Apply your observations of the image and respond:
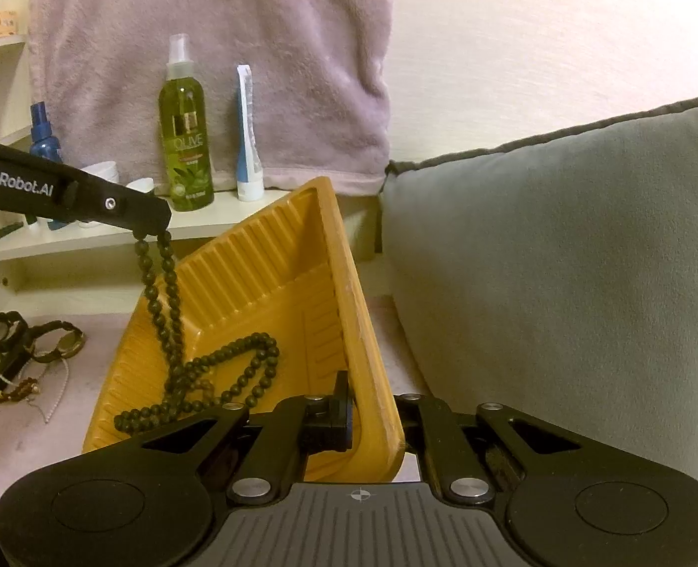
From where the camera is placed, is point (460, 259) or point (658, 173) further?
point (460, 259)

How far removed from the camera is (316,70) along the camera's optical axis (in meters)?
0.32

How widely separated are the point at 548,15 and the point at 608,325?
0.41m

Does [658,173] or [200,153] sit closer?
[658,173]

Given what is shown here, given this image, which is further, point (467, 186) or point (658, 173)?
point (467, 186)

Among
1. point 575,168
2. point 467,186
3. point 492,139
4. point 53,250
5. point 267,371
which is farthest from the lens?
point 492,139

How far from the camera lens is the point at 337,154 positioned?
37.9 cm

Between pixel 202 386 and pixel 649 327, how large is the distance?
287mm

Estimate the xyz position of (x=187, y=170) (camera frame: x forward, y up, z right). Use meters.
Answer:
(0.329, 0.111, -0.158)

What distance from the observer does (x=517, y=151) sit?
24.5 centimetres

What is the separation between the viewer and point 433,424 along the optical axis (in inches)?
3.21

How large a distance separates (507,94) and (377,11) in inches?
7.78

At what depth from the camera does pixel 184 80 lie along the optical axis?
0.29 meters

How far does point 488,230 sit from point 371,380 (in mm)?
161

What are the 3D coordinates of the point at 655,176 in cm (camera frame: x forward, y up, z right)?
(13.9, 5.7, 15.9)

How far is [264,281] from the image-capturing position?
30.4 centimetres

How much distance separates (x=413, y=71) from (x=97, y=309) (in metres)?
0.47

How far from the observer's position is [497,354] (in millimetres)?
213

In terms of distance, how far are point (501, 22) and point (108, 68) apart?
1.468 feet

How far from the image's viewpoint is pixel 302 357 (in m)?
0.23

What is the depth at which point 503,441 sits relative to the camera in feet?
0.22

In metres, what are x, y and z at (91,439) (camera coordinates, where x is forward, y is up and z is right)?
(0.167, -0.091, -0.153)

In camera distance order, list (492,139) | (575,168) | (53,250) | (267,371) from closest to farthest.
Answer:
(575,168)
(267,371)
(53,250)
(492,139)
